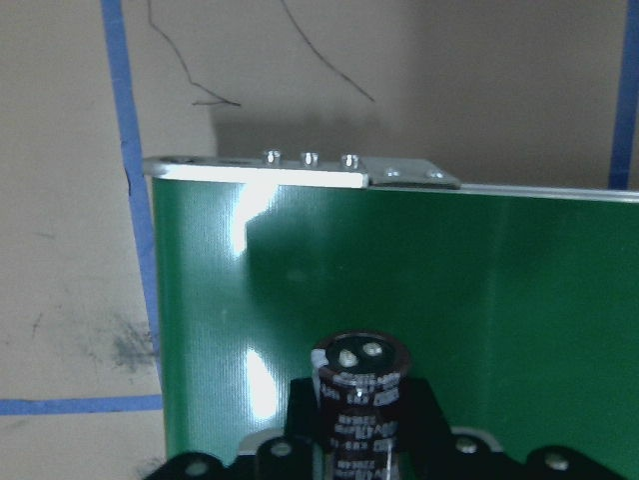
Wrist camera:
From where the camera sits, does pixel (365,249) lie nearer than pixel (345,60)?
Yes.
Kindly provide the distance between pixel (270,117) and pixel (445,45). Round it.
9 centimetres.
How much is the distance from pixel (370,87) to pixel (246,185)? Round it.
9 centimetres.
